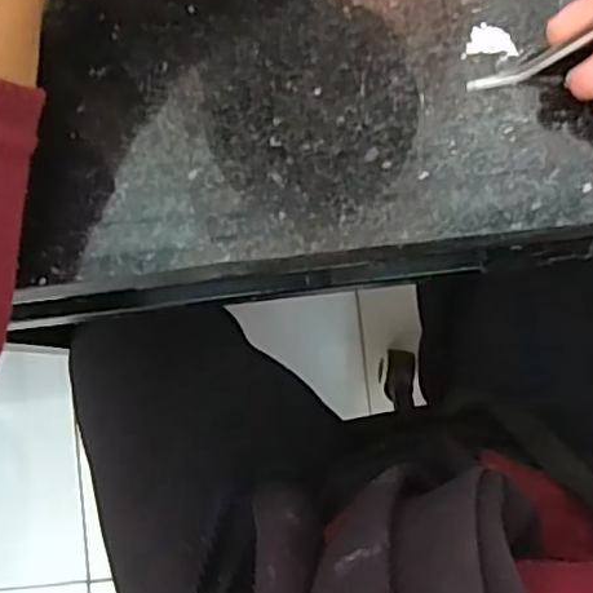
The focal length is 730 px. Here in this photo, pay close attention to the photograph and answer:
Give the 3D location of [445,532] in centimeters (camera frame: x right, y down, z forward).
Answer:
(4.7, 7.6, 23.3)

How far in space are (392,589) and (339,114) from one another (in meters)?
0.147

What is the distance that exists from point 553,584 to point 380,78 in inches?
6.59

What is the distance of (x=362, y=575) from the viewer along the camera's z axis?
220 millimetres

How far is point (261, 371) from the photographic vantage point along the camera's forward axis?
553 mm

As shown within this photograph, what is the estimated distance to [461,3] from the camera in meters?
0.241

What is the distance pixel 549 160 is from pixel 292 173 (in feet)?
0.269

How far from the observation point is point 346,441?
48.8 cm

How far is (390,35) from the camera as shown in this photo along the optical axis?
0.241 metres

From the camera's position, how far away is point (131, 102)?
0.240 m

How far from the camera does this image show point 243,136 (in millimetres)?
238

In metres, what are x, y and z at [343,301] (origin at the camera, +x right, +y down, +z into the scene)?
(0.060, 0.008, 0.971)

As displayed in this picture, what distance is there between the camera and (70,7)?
244mm

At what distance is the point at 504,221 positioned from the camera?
235mm

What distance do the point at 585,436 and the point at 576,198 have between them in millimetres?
242

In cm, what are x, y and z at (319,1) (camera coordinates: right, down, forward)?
(0.7, -9.6, 24.2)
